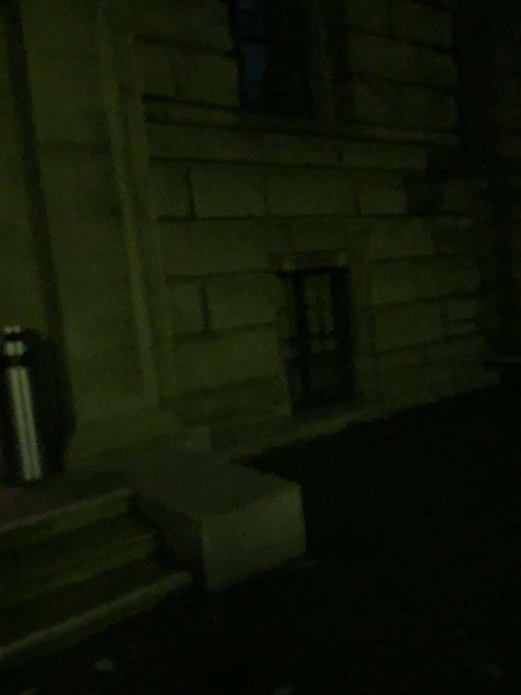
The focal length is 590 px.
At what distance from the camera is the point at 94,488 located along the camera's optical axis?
3654 millimetres

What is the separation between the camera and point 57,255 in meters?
4.21

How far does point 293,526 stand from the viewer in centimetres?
338

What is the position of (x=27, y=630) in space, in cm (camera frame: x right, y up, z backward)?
(-108, -134, -273)

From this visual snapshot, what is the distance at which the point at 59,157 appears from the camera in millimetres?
4215

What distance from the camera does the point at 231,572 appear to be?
3.12 meters

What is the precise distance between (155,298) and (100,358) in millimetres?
828

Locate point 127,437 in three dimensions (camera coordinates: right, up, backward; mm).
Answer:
(-1011, -746, -4520)

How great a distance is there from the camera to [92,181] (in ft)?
14.2

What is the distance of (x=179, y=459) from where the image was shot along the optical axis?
403 centimetres

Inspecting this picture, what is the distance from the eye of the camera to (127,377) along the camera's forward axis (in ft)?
15.1

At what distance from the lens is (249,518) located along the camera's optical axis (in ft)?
10.5

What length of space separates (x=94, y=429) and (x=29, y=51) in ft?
8.90

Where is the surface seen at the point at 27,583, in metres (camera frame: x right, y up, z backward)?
(-1.17, -1.22, -2.96)
